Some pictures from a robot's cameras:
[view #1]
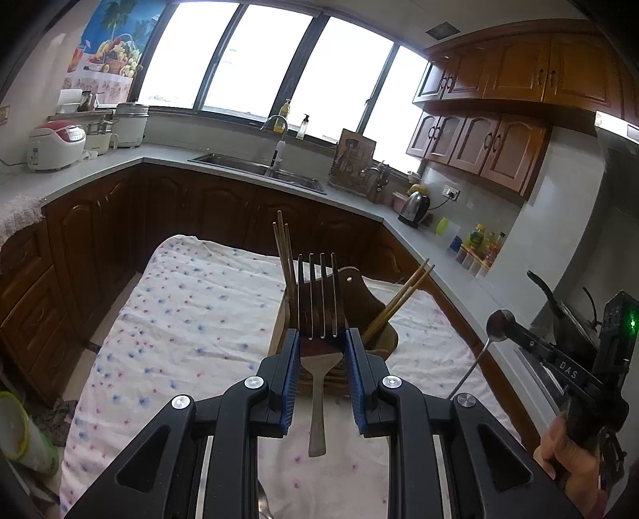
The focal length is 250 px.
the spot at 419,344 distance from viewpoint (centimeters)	53
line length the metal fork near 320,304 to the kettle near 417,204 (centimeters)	146
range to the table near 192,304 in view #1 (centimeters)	40
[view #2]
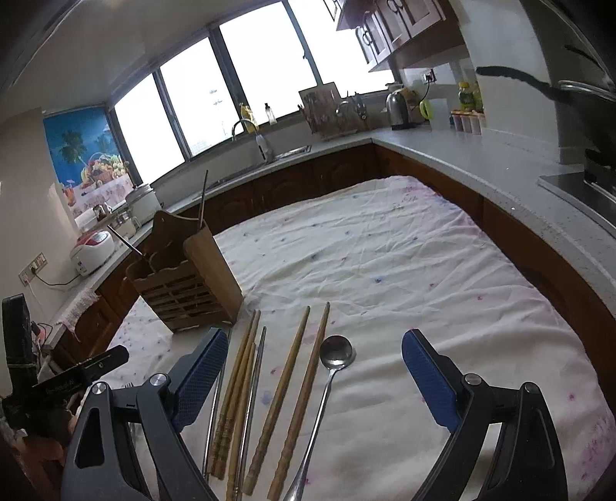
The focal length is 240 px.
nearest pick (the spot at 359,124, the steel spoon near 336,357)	steel spoon near 336,357
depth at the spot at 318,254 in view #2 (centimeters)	40
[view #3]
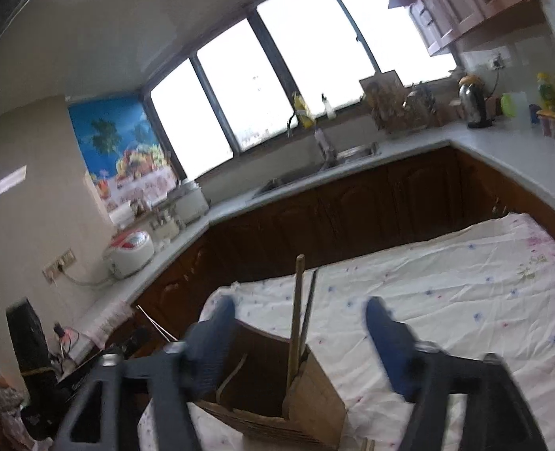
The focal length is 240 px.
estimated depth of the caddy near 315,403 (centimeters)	17
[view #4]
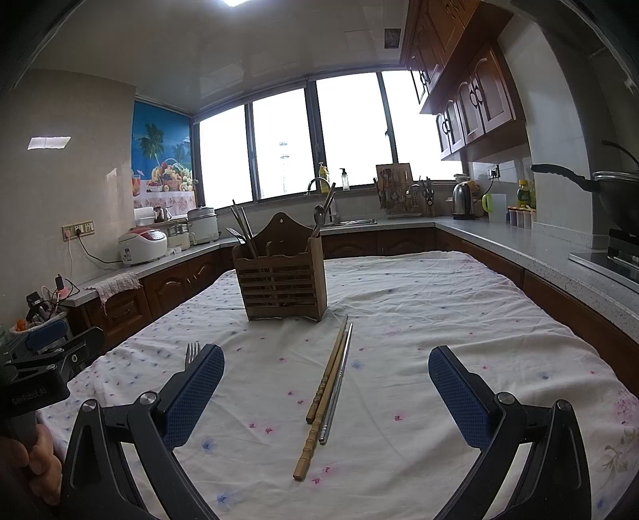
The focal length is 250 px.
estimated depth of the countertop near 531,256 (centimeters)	41
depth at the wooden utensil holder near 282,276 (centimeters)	40
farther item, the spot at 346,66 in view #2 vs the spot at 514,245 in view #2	spot at 346,66 in view #2
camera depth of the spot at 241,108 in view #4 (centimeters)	199
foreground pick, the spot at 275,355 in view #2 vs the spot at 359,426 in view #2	spot at 359,426 in view #2
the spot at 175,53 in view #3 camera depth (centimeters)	167
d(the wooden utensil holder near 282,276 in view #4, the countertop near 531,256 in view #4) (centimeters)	54
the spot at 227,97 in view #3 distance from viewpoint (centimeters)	183
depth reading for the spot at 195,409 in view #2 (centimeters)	7
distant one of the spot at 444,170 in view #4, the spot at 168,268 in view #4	spot at 444,170 in view #4
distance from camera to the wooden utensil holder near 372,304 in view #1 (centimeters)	33
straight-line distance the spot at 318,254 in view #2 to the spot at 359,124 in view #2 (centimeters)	141
